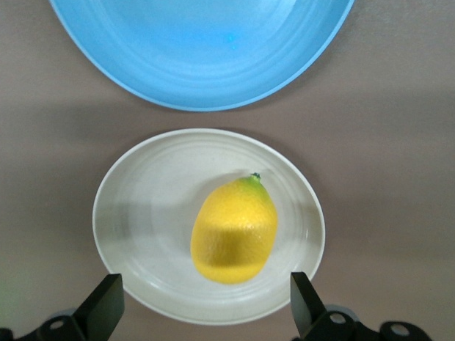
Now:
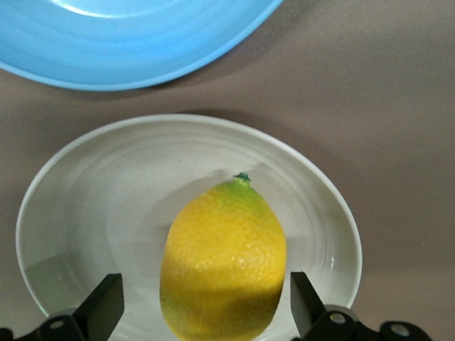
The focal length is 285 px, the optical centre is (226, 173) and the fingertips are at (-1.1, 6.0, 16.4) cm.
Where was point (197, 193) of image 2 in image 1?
[223, 181]
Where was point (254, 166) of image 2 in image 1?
[262, 170]
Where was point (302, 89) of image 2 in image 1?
[303, 125]
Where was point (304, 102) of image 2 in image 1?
[303, 133]
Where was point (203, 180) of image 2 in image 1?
[227, 174]
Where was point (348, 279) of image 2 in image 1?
[316, 247]
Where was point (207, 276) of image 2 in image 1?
[229, 231]
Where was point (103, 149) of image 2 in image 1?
[166, 144]
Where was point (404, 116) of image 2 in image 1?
[365, 151]
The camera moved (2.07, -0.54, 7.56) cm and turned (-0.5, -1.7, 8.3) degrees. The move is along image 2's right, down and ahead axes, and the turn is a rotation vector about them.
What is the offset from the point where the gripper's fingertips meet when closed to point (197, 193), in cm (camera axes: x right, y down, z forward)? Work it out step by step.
In image 1: (223, 181)
Lens distortion: small
Corrected for the turn = (223, 181) rotated by (0.5, 1.7, -8.3) degrees = (232, 178)
Shift in x = 232 - 197 = 35 px
Pixels from centre = 232 - 226 = 6 px
Depth = (focal length * move right - pixels from centre * move ahead) / shift = (285 * 2.07 - 6 * 7.56) / 35 = (589.95 - 45.36) / 35 = 544.59 / 35 = 15.6 cm
Right of the camera = (x - centre x) * depth / focal length = (197 - 226) * 15.6 / 285 = -1.6 cm
Down from the camera = (y - centre y) * depth / focal length = (193 - 173) * 15.6 / 285 = 1.1 cm
Offset = (right, down, depth) - fingertips = (-1.6, 1.1, 15.6) - (-1.1, 6.0, 16.4) = (-0.5, -4.9, -0.8) cm
Between the fingers? no
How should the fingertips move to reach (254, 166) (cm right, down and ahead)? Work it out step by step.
In image 1: (262, 170)
Lens distortion: small
Corrected for the turn = (262, 170) rotated by (0.5, 1.7, -8.3) degrees = (270, 162)
Shift in x = 270 - 254 = 16 px
Pixels from centre = 270 - 226 = 44 px
Depth = (focal length * move right - pixels from centre * move ahead) / shift = (285 * 2.07 - 44 * 7.56) / 16 = (589.95 - 332.64) / 16 = 257.31 / 16 = 16.1 cm
Right of the camera = (x - centre x) * depth / focal length = (254 - 226) * 16.1 / 285 = 1.6 cm
Down from the camera = (y - centre y) * depth / focal length = (166 - 173) * 16.1 / 285 = -0.4 cm
Offset = (right, down, depth) - fingertips = (1.6, -0.4, 16.1) - (-1.1, 6.0, 16.4) = (2.7, -6.4, -0.3) cm
Between the fingers? no
